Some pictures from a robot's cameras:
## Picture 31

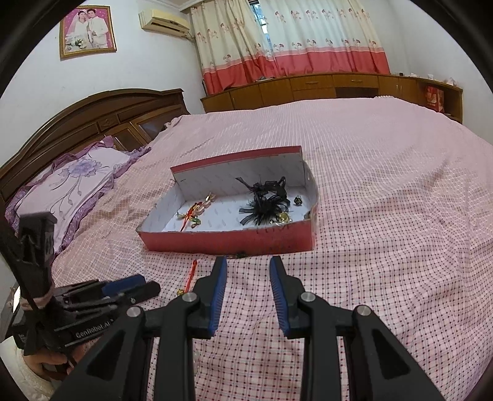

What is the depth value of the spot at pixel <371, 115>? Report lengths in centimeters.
60.2 cm
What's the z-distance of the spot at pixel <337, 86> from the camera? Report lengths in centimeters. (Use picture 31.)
162.5 cm
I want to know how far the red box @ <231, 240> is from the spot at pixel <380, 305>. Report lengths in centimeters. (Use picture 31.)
18.2 cm
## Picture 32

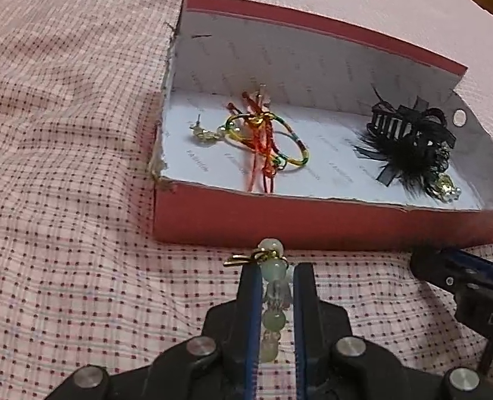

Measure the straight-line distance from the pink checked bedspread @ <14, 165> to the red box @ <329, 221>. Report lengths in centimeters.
19.6 cm
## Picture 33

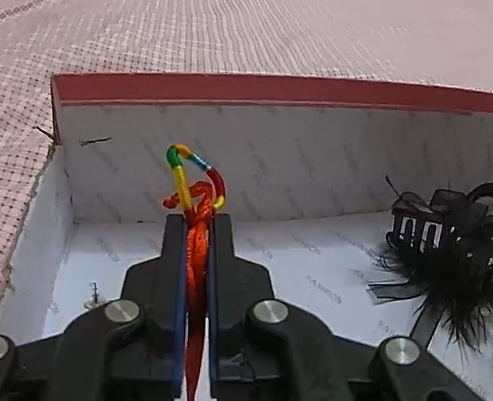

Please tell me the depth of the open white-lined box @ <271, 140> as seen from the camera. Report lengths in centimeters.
21.0 cm
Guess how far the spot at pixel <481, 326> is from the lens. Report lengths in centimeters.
18.5 cm
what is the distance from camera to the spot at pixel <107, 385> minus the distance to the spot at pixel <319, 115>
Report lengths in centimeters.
-13.7 cm
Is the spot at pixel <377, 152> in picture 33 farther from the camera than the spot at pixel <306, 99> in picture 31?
No
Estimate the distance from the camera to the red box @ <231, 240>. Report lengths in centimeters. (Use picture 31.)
22.8 cm
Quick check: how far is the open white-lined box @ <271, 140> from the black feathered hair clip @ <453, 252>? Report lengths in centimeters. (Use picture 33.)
11.1 cm
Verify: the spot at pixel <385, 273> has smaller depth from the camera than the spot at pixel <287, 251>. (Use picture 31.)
Yes
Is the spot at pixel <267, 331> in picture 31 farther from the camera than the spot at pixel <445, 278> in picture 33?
No
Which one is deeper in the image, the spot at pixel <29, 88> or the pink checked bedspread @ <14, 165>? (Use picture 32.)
The spot at pixel <29, 88>
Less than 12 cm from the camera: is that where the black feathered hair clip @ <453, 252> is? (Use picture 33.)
No
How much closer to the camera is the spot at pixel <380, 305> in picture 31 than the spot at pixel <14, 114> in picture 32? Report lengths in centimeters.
10.2 cm
